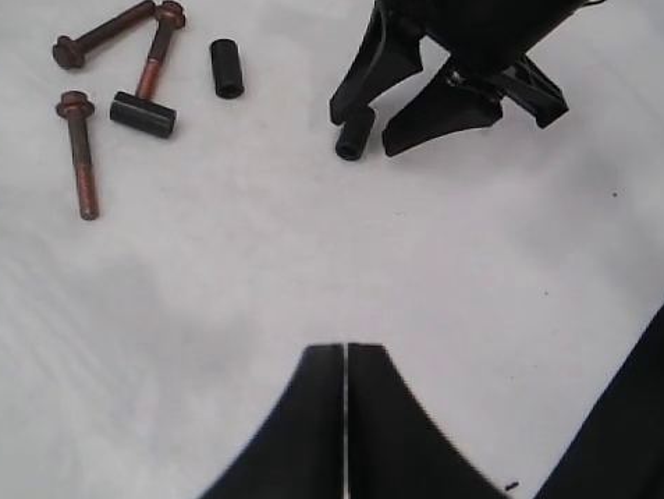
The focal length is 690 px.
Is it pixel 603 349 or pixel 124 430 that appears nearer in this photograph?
pixel 124 430

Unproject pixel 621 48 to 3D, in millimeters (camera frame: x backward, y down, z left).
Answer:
(-537, -159, -229)

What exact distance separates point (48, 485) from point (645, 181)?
1.375 feet

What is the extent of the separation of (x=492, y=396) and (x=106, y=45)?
1.019ft

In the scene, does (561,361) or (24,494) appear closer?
(24,494)

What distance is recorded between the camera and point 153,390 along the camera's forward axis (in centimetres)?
35.1

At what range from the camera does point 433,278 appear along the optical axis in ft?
1.37

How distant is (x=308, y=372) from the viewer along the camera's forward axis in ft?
0.34

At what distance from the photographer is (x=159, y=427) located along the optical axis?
0.34 metres

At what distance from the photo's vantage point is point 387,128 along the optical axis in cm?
38.8

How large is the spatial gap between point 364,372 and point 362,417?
1.1 centimetres

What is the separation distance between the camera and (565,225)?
0.46 meters

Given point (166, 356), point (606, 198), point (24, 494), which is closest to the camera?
point (24, 494)

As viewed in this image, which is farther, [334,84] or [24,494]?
[334,84]

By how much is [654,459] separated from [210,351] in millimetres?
260

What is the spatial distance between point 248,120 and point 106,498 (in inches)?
8.83

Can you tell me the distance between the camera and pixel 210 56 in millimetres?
434

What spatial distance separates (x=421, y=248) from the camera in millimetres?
422

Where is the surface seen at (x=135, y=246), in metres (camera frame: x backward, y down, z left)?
(-0.377, -0.002, 0.107)

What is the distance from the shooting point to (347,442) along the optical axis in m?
0.11

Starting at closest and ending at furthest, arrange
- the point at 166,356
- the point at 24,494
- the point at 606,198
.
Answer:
the point at 24,494
the point at 166,356
the point at 606,198

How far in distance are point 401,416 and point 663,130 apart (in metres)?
0.50

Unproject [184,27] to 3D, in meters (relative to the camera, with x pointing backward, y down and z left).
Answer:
(-0.436, -0.142, 0.094)
